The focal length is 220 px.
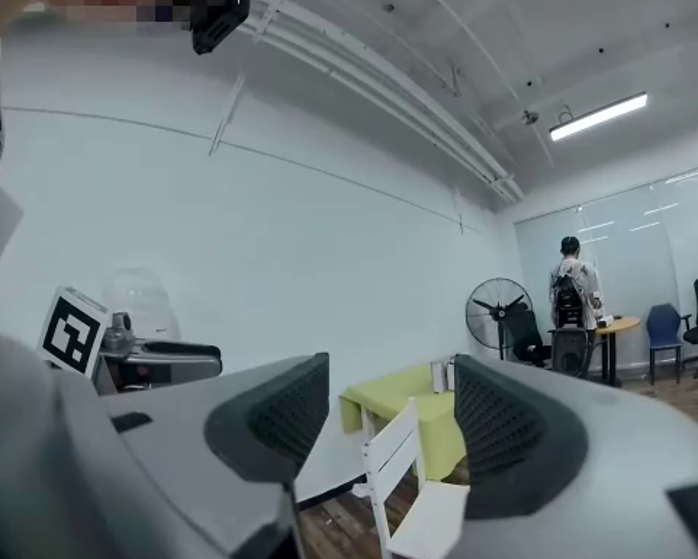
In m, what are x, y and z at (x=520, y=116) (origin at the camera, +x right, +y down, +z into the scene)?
(2.237, -2.169, 1.897)

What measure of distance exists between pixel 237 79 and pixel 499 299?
328.3cm

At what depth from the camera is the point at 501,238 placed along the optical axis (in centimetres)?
314.6

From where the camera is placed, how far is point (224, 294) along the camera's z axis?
3.524 ft

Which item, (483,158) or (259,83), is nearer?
(259,83)

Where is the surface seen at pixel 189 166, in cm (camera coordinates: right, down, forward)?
(-91.4, -59.3, 102.0)

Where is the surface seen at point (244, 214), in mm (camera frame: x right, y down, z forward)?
(-597, -353, 1172)

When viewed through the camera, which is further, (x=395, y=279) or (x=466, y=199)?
(x=466, y=199)

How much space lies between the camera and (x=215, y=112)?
1093 millimetres

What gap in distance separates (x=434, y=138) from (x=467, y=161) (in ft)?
2.05

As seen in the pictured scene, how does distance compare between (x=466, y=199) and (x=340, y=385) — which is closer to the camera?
(x=340, y=385)

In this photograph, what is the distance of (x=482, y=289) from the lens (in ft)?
7.25

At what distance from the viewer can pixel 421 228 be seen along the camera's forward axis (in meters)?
1.98

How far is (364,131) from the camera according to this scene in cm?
179.2

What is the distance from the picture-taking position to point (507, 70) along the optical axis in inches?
60.46

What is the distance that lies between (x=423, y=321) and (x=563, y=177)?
10.690ft

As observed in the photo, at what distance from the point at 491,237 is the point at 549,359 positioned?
2.03m

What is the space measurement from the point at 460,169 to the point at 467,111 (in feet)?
3.45

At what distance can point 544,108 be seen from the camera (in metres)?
1.65

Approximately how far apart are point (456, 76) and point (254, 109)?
2454mm

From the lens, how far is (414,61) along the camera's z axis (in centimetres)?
154.0
